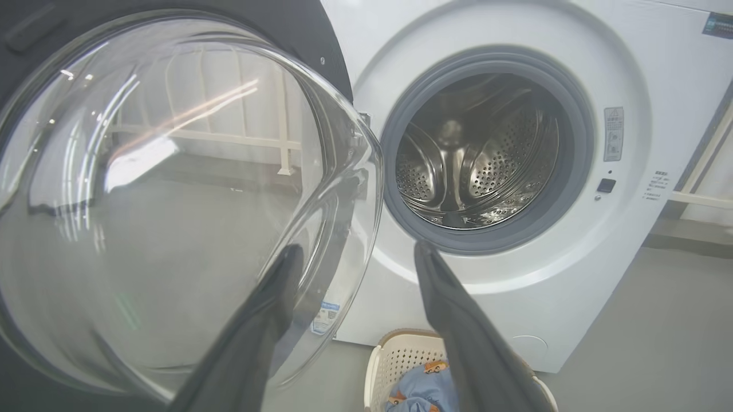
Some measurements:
Pixel (334, 63) is less than 8 inches from camera, true?
(1) No
(2) Yes
-> 1
Pixel (570, 309) to pixel (423, 347), how far?
(1) 44 inches
(2) 22 inches
(3) 11 inches
-> 3
how far away is pixel (570, 309) from the camera in this shot
(1) 20 inches
(2) 81 inches
(3) 51 inches
(4) 32 inches
-> 1
Is pixel (660, 39) or is pixel (546, 257) the farther one from the camera?
(1) pixel (546, 257)
(2) pixel (660, 39)
-> 1
How much more distant from the viewpoint is pixel (588, 363) than pixel (423, 347)?
(1) 4 inches
(2) 2 inches
-> 1
